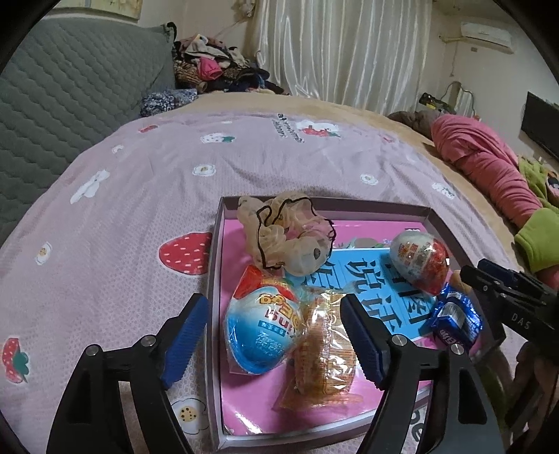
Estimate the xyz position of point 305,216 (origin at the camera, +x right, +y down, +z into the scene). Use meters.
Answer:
(0.028, -0.022, 0.205)

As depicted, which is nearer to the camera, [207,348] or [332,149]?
[207,348]

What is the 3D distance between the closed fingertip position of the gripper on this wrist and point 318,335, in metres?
0.04

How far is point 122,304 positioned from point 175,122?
53.7cm

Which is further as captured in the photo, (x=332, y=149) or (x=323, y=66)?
(x=323, y=66)

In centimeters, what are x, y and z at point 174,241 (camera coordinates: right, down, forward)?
(-10.6, 0.3, 20.7)

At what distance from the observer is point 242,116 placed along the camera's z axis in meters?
0.56

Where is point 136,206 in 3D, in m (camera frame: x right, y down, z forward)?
(-0.181, -0.042, 0.235)

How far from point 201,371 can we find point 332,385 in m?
0.09

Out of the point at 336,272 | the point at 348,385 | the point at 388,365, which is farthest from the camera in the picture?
the point at 336,272

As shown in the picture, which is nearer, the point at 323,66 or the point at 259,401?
the point at 259,401

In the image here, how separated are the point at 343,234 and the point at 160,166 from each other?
300 mm

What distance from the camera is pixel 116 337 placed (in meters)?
0.12

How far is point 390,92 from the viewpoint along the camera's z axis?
1.97 meters

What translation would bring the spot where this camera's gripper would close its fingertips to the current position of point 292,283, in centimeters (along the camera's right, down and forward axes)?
(1.5, 0.4, 5.6)

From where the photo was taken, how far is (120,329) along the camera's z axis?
13.1 centimetres

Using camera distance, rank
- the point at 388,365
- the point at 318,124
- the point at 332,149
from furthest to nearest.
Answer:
the point at 318,124, the point at 332,149, the point at 388,365

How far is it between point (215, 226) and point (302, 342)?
126mm

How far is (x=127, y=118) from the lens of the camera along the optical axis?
2.026ft

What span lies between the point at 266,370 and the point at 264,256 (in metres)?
0.08

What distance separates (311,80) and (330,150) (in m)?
2.03

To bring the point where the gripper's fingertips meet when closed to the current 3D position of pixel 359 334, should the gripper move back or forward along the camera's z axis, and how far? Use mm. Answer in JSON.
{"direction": "back", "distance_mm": 48}

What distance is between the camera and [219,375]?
4.91 inches

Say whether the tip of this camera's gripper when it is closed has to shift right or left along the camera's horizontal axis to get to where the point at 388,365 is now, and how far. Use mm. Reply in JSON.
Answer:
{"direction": "right", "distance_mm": 41}

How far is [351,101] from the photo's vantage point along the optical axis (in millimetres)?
2047

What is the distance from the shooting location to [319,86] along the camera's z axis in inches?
72.87

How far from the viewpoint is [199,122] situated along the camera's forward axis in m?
0.49
